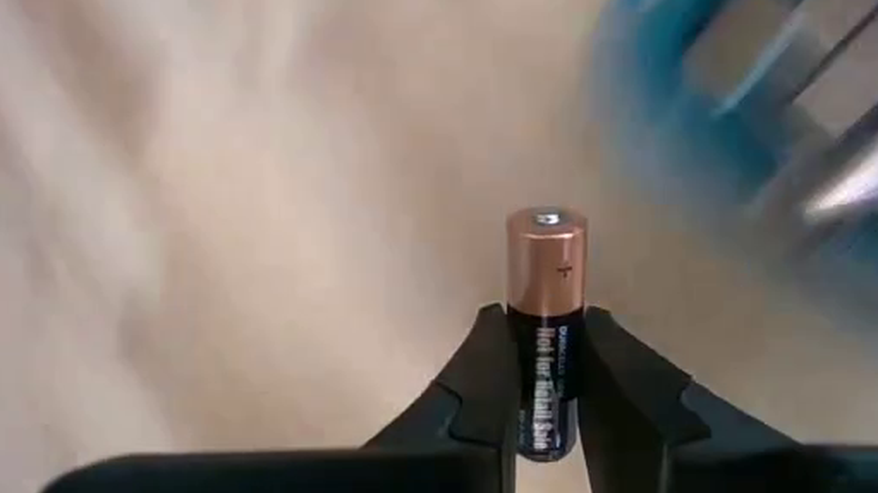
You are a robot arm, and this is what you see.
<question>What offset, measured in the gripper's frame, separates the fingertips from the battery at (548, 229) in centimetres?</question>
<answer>Left 0.3cm, up 2.7cm and back 1.3cm.</answer>
